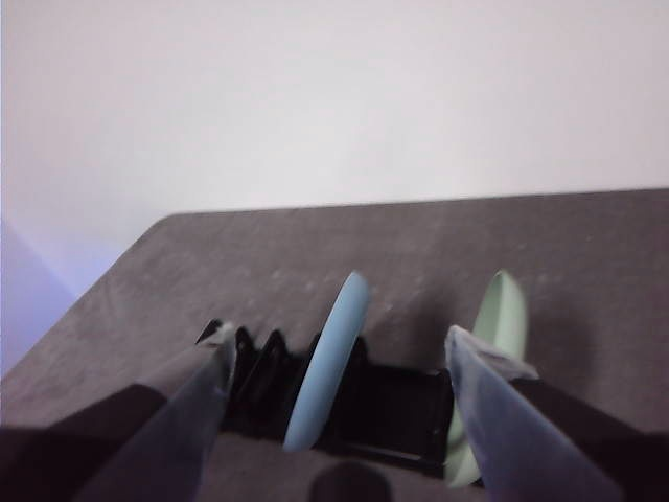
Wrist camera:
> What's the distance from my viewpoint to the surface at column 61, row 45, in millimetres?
about 897 millimetres
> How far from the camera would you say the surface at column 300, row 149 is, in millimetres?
about 881 millimetres
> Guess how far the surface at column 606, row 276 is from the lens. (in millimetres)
about 601 millimetres
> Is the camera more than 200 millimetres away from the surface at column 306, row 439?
yes
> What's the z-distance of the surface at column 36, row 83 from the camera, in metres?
about 0.98 metres
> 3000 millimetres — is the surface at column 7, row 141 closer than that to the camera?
yes
